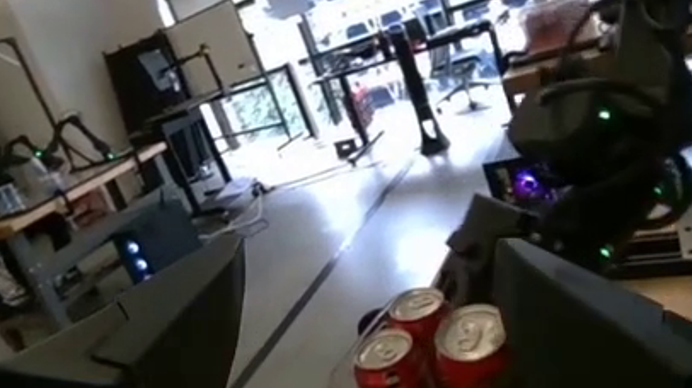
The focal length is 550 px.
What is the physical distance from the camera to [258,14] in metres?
4.919

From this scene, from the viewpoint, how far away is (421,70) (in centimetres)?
451.3

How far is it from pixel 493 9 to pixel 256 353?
3.222 m

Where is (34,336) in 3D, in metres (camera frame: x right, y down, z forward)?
(-1.922, 0.877, 3.344)

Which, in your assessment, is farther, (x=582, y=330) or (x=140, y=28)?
(x=140, y=28)

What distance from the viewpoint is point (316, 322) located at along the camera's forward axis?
2.499m

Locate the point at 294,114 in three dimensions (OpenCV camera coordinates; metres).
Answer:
(-0.494, -0.745, 5.135)

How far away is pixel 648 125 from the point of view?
0.378 metres

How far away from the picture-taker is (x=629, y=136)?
370mm

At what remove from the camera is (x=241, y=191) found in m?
4.681

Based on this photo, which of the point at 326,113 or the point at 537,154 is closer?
the point at 537,154

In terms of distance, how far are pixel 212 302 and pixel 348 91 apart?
16.089 feet

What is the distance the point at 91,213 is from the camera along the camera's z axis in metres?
3.470

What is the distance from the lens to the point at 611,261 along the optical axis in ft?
1.306

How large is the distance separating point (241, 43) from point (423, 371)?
163.75 inches

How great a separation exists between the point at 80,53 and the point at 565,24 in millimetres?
4048

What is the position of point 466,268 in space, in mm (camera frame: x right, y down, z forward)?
(95, 59, 449)

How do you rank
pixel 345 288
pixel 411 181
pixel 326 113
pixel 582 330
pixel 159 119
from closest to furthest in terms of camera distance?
pixel 582 330
pixel 345 288
pixel 411 181
pixel 159 119
pixel 326 113

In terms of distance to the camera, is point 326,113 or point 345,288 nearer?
point 345,288

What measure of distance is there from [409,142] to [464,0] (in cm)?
121.0

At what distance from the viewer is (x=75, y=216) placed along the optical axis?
3392mm

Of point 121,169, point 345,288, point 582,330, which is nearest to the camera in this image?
point 582,330

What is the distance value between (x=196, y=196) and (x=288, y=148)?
981 millimetres
